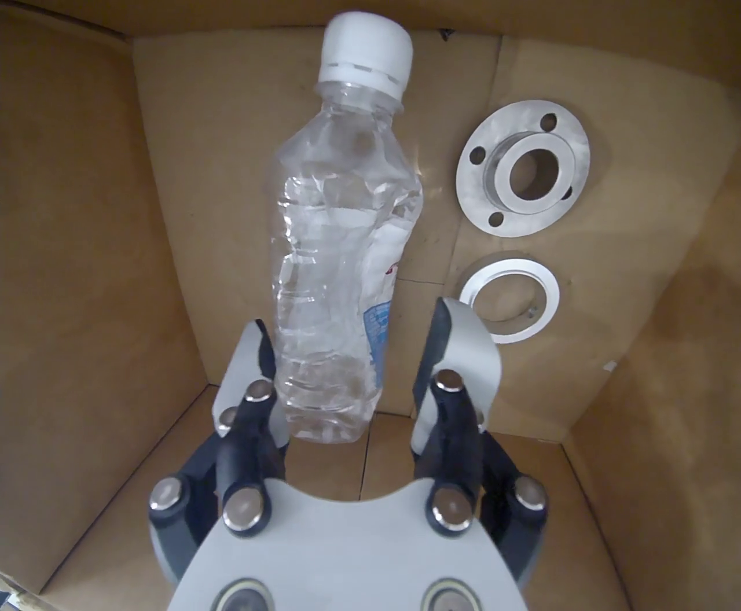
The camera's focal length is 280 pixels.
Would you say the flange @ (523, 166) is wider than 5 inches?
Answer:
Nope
